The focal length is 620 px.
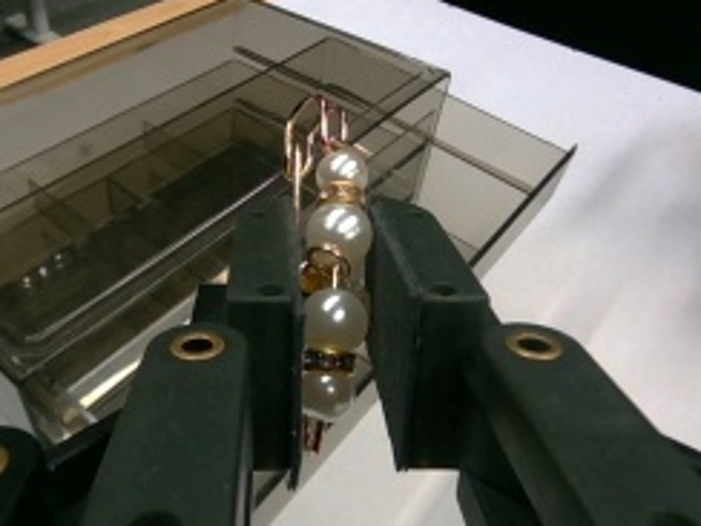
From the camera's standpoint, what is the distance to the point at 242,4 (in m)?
0.336

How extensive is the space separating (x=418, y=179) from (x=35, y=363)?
0.216m

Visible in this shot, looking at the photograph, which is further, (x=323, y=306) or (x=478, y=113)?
(x=478, y=113)

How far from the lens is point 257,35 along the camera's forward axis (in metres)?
0.338

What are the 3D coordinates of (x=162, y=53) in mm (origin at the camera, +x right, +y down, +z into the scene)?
(-95, -105, 306)

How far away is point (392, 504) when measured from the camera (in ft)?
0.834

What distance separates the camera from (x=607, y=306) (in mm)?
354

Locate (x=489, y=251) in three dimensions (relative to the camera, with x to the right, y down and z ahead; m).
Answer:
(0.050, -0.004, 0.232)

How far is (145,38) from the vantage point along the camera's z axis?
29.8cm

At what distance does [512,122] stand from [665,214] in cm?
12.8

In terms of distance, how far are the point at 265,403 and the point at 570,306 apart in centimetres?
29.6

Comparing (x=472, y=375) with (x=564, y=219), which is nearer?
(x=472, y=375)

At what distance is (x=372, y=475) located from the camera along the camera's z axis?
262 millimetres

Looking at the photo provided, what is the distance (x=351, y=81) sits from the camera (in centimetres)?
32.1

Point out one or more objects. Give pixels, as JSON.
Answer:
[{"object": "pearl-and-gold clip", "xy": [328, 268]}]

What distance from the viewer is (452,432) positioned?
88mm

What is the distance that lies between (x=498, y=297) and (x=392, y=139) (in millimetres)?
115

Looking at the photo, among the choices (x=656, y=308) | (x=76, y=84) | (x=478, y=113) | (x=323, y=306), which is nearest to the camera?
(x=323, y=306)
